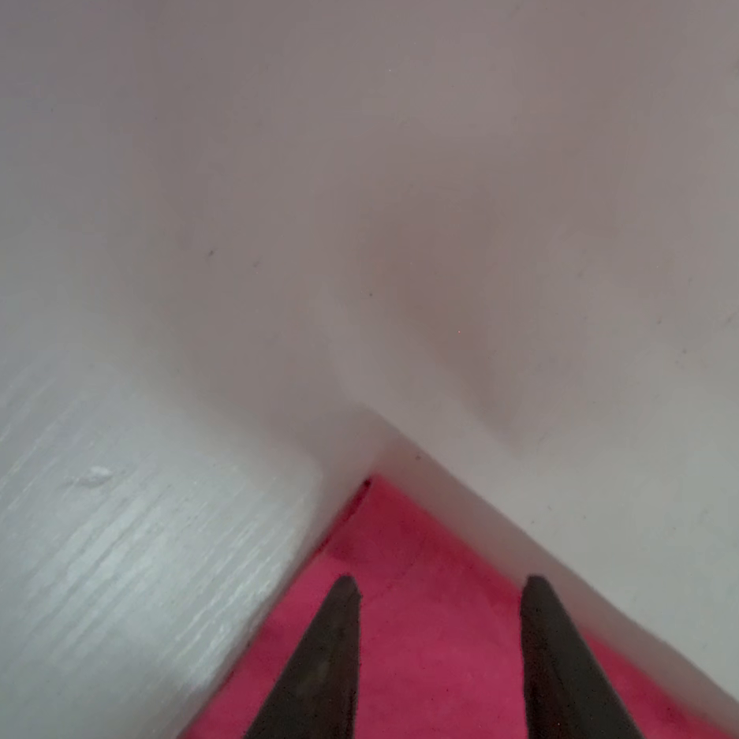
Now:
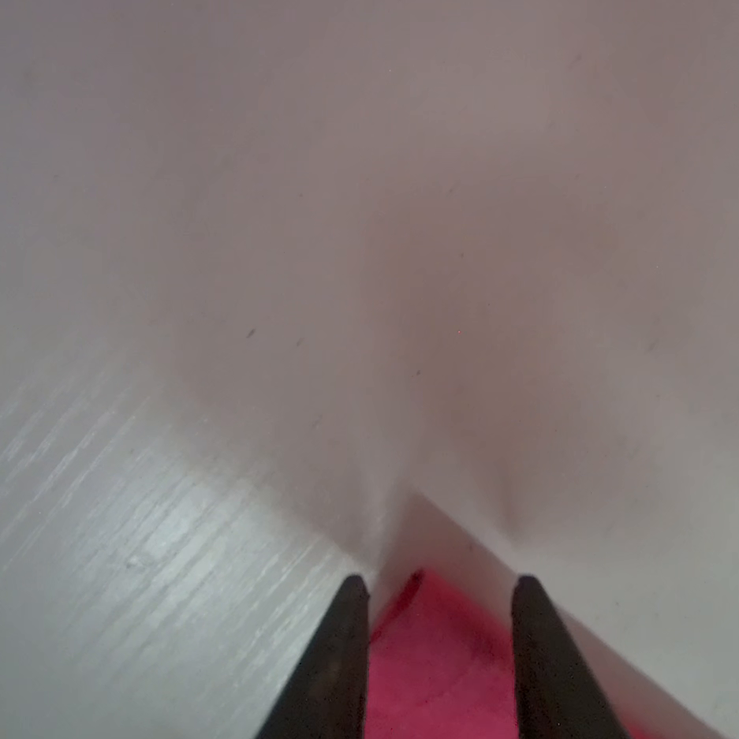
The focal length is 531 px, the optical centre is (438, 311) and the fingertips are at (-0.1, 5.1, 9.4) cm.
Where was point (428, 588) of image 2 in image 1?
[377, 492]
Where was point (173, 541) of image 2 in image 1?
[133, 454]
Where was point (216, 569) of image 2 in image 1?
[175, 482]
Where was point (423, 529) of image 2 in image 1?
[374, 441]
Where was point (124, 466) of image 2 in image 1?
[83, 381]
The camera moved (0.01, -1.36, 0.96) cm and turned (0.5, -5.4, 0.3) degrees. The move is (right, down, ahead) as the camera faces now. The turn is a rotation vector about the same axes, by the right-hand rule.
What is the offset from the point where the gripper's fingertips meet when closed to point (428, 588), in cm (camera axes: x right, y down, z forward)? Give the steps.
Match in image 1: (377, 492)
Lens distortion: small
Corrected for the turn = (377, 492) rotated by (-0.5, 5.4, -0.3) degrees = (428, 496)
Shift in y = 496 - 588 = -92 px
Pixels from centre = 496 - 311 = 185 px
Depth = (focal length × move down - pixels from centre × move ahead) / shift = (531 × (-1.36) - 185 × 0.96) / (-92) = (-722.16 - 177.6) / (-92) = -899.76 / (-92) = 9.8 cm
Right of the camera ≈ -0.2 cm
Down from the camera ≈ 4.8 cm
From the fingertips = (right, down, depth) - fingertips = (-0.2, 4.8, 9.8) - (-0.1, 5.1, 9.4) = (-0.1, -0.3, 0.4) cm
Between the fingers? yes
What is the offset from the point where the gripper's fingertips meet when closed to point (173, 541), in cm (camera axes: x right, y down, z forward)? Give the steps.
Match in image 1: (133, 454)
Lens distortion: small
Corrected for the turn = (133, 454) rotated by (-0.5, 5.4, -0.3) degrees = (196, 453)
Shift in y = 453 - 541 = -88 px
Pixels from centre = 453 - 311 = 142 px
Depth = (focal length × move down - pixels from centre × move ahead) / shift = (531 × (-1.36) - 142 × 0.96) / (-88) = (-722.16 - 136.32) / (-88) = -858.48 / (-88) = 9.8 cm
Right of the camera ≈ -4.9 cm
Down from the camera ≈ 4.0 cm
From the fingertips = (right, down, depth) - fingertips = (-4.9, 4.0, 9.8) - (-0.1, 5.1, 9.4) = (-4.8, -1.1, 0.4) cm
Between the fingers? maybe
